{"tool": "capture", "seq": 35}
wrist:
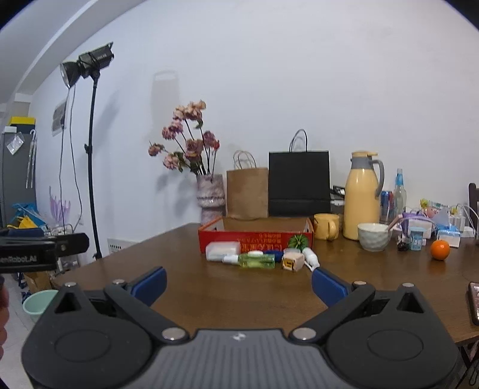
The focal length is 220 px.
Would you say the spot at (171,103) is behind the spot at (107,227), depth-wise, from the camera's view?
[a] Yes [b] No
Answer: [b]
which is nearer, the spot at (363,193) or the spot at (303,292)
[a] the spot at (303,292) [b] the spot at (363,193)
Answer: [a]
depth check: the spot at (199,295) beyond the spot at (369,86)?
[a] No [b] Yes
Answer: [a]
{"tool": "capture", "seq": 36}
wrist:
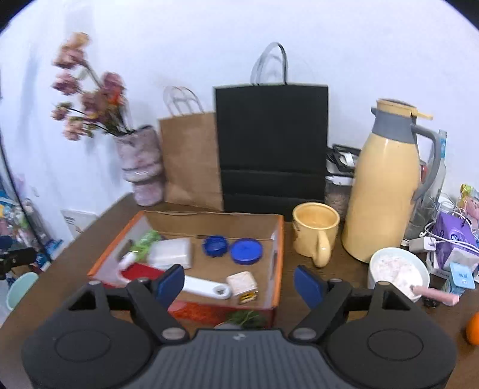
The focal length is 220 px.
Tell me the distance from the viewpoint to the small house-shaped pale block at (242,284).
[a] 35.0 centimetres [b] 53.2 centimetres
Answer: [a]
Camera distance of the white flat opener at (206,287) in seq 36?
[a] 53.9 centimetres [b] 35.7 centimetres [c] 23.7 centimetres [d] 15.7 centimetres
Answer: [b]
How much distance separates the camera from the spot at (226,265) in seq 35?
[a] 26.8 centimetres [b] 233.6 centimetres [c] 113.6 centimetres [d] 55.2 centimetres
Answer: [d]
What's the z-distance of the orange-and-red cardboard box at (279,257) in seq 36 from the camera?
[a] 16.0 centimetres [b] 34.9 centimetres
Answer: [b]
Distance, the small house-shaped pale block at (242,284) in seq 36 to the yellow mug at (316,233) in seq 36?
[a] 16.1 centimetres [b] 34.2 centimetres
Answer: [a]
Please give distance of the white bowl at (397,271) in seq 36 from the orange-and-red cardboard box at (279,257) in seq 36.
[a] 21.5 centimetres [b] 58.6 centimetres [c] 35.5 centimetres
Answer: [a]
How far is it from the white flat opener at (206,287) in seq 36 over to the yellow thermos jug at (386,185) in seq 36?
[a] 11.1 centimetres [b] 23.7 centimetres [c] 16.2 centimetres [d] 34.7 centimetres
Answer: [d]
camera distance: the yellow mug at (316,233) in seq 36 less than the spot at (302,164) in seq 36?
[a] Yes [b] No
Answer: [a]
